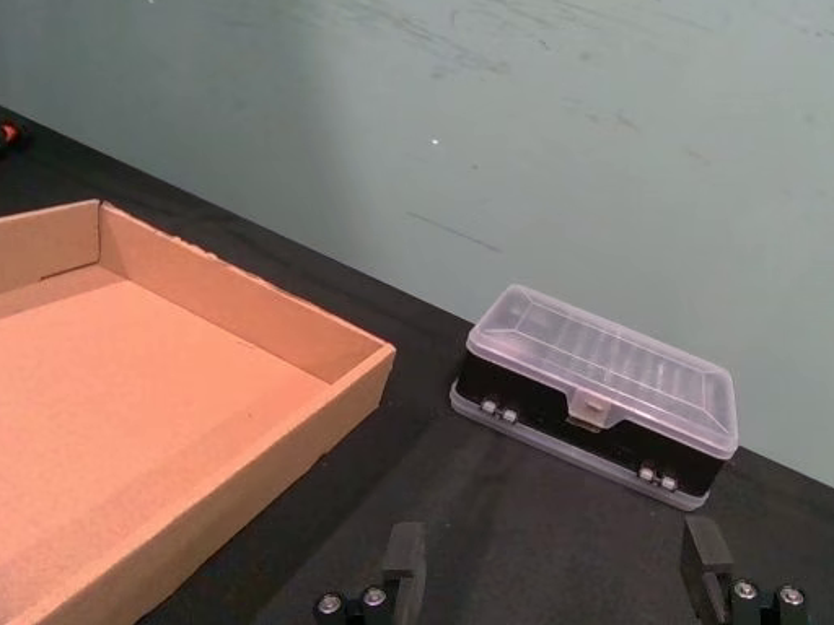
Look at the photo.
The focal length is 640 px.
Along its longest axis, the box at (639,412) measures 15.3 cm.
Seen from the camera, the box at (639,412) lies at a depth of 34.4 cm.
